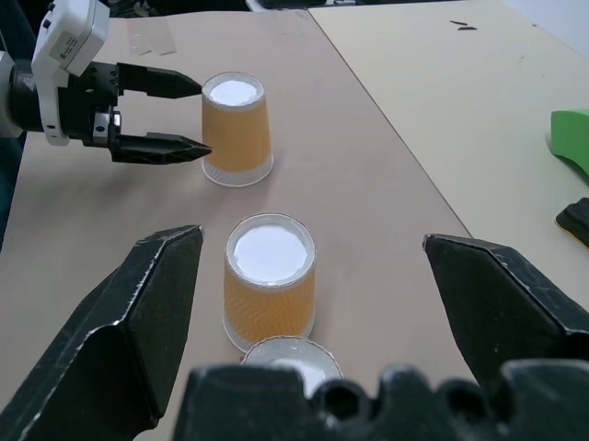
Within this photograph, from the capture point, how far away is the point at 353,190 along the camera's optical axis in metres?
0.37

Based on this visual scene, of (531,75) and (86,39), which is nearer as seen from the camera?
(86,39)

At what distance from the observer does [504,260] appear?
7.2 cm

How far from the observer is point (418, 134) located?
0.44 meters

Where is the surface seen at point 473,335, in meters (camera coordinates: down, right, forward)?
(0.026, 0.040, 0.079)

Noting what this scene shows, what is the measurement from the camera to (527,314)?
64 mm

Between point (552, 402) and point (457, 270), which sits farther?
point (457, 270)

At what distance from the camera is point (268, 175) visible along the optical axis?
371mm

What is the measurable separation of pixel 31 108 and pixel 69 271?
0.13 meters

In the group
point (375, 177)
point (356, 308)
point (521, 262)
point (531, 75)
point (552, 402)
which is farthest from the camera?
point (531, 75)

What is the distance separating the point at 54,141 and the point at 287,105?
263 mm

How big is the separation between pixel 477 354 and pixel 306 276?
135 mm

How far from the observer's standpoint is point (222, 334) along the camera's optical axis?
0.858 feet

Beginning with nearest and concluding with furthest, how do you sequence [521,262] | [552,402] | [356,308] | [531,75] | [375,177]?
1. [552,402]
2. [521,262]
3. [356,308]
4. [375,177]
5. [531,75]

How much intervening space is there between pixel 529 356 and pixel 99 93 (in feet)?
1.00

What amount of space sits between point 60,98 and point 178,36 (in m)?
0.34

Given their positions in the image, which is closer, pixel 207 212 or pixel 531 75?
pixel 207 212

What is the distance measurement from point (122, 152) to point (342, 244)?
198 mm

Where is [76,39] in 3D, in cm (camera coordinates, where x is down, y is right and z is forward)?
(-11.2, -13.3, 22.6)

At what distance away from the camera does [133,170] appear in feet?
1.18

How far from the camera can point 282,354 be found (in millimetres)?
178

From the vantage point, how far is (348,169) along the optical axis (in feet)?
1.27

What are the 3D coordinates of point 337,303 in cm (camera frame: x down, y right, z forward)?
(6.6, 3.7, 28.3)
